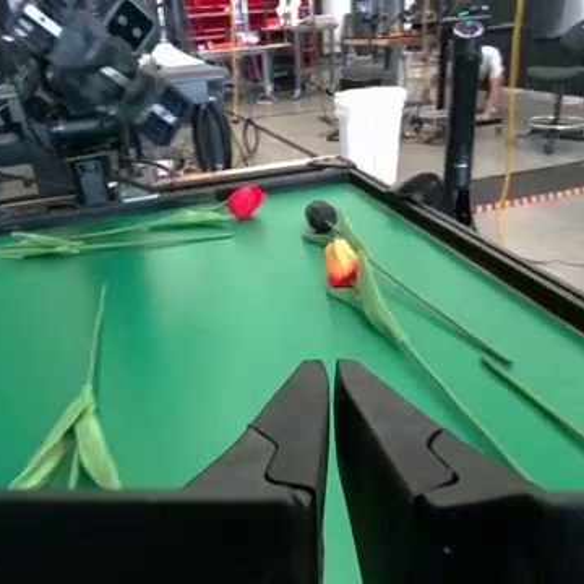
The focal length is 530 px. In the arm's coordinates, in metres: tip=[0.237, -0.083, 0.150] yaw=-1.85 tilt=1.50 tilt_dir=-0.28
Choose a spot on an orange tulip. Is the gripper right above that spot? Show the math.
Orange tulip: pixel (341, 265)
Spot straight below the gripper: below the picture
Offset right in the picture ~ 0.037 m
Offset up in the picture ~ 0.351 m
Picture right, in the arm's axes = (cos(yaw), sin(yaw)) = (cos(-1.85), sin(-1.85)) = (-0.276, -0.961)
Picture up, in the arm's axes = (-sin(yaw), cos(yaw)) = (0.961, -0.276)
Move = offset right * picture right + offset up * picture up = 0.037 * (-0.276, -0.961) + 0.351 * (0.961, -0.276) = (0.327, -0.132) m
Target = tip + move = (0.237, -0.083) + (0.327, -0.132) = (0.564, -0.215) m
Length of the move = sqrt(0.327**2 + (-0.132)**2) = 0.353 m
Lined up (within 0.02 m)? 0.353 >= 0.02, so no
